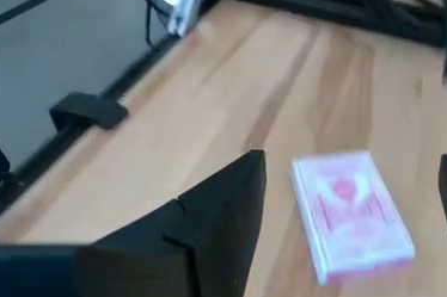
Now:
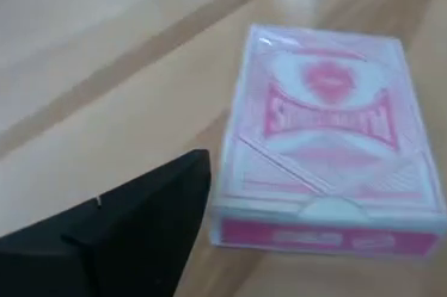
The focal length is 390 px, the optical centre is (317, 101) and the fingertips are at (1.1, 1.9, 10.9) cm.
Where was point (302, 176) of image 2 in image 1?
[352, 247]
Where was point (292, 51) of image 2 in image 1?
[321, 175]
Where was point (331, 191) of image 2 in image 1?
[366, 250]
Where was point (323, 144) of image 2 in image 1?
[354, 227]
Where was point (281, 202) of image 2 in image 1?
[348, 262]
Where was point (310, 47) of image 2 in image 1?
[328, 169]
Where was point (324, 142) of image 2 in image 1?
[354, 226]
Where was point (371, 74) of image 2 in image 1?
[361, 179]
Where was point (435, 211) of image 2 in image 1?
[409, 247]
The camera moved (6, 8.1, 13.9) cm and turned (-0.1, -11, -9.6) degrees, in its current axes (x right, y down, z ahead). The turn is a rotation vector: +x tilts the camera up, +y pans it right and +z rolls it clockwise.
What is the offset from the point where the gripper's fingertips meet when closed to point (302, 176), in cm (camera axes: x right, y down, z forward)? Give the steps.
In image 1: (352, 247)
Lens distortion: small
With the camera's turn undone = (352, 247) rotated by (0.1, 11, 9.6) degrees = (403, 261)
Disparity in x = 403 - 302 = 101 px
Pixels from centre = 403 - 317 = 86 px
Depth = (focal length * move right - pixels from centre * move ahead) / disparity = (390 * 6 - 86 * 13.9) / 101 = (2340 - 1195.4) / 101 = 1144.6 / 101 = 11.3 cm
Right of the camera = (x - centre x) * depth / focal length = (302 - 317) * 11.3 / 390 = -0.4 cm
Down from the camera = (y - centre y) * depth / focal length = (176 - 101) * 11.3 / 390 = 2.2 cm
Offset = (right, down, depth) - fingertips = (-0.4, 2.2, 11.3) - (1.1, 1.9, 10.9) = (-1.5, 0.3, 0.4) cm
Would closing now pinch that exact spot? yes
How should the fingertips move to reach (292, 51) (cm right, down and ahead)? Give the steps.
In image 1: (321, 175)
Lens distortion: small
With the camera's turn undone = (321, 175) rotated by (0.1, 11, 9.6) degrees = (384, 182)
Disparity in y = 182 - 51 = 131 px
Pixels from centre = 182 - 101 = 81 px
Depth = (focal length * move down - pixels from centre * move ahead) / disparity = (390 * 8.1 - 81 * 13.9) / 131 = (3159 - 1125.9) / 131 = 2033.1 / 131 = 15.5 cm
Right of the camera = (x - centre x) * depth / focal length = (292 - 317) * 15.5 / 390 = -1.0 cm
Down from the camera = (y - centre y) * depth / focal length = (51 - 101) * 15.5 / 390 = -2.0 cm
Offset = (right, down, depth) - fingertips = (-1.0, -2.0, 15.5) - (1.1, 1.9, 10.9) = (-2.1, -3.9, 4.6) cm
Would closing now pinch that exact spot? no
